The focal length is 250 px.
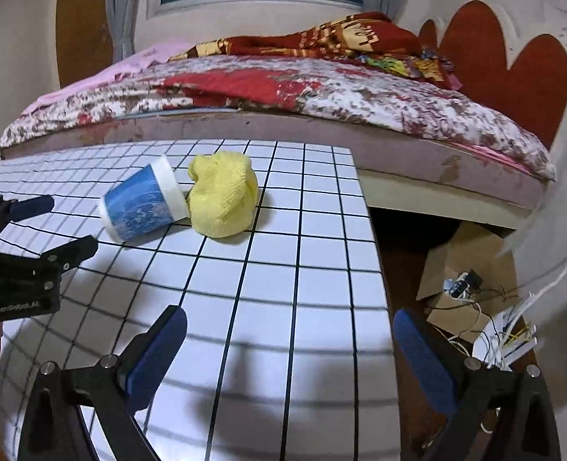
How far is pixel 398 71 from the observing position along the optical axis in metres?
0.89

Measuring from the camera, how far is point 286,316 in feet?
0.60

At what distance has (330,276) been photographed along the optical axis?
0.21 metres

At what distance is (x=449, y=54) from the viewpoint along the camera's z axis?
0.89m

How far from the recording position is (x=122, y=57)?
1292 mm

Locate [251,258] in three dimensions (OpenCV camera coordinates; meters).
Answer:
(-0.028, 0.025, 0.222)

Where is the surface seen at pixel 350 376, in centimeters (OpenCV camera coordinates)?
(4.5, 9.9, 14.7)

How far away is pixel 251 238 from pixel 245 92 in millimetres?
321

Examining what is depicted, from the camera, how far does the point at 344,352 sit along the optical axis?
0.526 ft

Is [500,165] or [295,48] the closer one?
[500,165]

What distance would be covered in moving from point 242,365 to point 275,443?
59 millimetres

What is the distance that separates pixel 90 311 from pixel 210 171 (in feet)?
0.56

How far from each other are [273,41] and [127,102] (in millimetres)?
1047

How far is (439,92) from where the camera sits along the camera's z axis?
759 mm

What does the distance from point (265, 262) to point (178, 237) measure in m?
0.09

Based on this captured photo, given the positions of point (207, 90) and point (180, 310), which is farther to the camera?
point (207, 90)

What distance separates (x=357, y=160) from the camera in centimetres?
48.3

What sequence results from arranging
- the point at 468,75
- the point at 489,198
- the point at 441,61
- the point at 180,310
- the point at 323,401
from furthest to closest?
1. the point at 441,61
2. the point at 468,75
3. the point at 489,198
4. the point at 323,401
5. the point at 180,310

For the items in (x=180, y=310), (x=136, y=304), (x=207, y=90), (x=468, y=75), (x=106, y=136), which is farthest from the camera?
(x=468, y=75)

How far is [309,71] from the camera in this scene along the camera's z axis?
58.2 centimetres

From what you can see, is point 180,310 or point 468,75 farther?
point 468,75

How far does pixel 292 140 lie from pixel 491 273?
78.2 centimetres

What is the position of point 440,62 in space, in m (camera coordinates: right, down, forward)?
(0.778, -0.844, 0.870)
